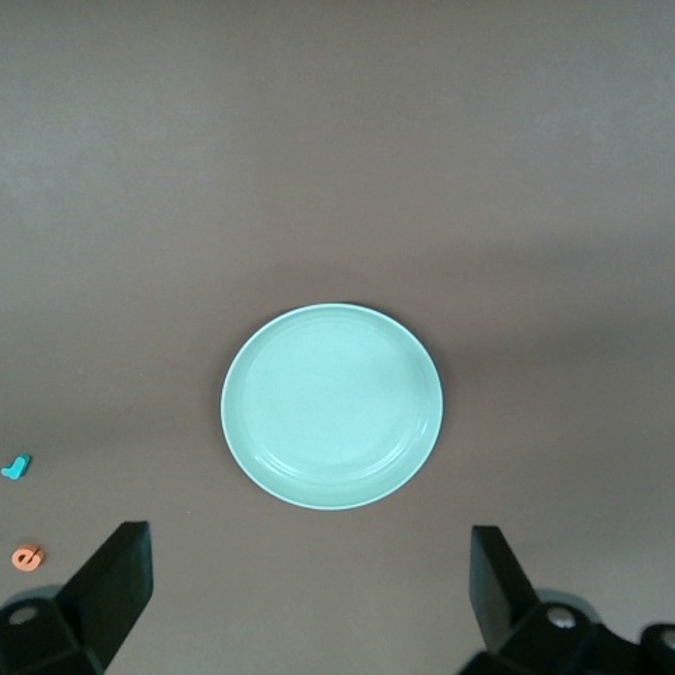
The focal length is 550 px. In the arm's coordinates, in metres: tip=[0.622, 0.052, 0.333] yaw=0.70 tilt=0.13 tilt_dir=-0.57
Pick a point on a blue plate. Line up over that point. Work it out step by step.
Blue plate: at (331, 401)
Going straight down, the gripper lands at: (321, 320)
Error right in the image ≈ 0.007 m
Error up in the image ≈ -0.078 m
Image right, in the arm's axes = (cos(yaw), sin(yaw)) = (cos(0.70), sin(0.70)) = (0.765, 0.644)
Image up, in the arm's axes = (-sin(yaw), cos(yaw)) = (-0.644, 0.765)
Move = error right × image right + error up × image up = 0.007 × (0.765, 0.644) + (-0.078) × (-0.644, 0.765) = (0.056, -0.055) m
New position = tip + move = (0.622, 0.052) + (0.056, -0.055) = (0.678, -0.003) m
Length of the move = √(0.056² + (-0.055)²) = 0.078 m
Lined up before moving (within 0.02 m)? 0.078 ≥ 0.02, so no
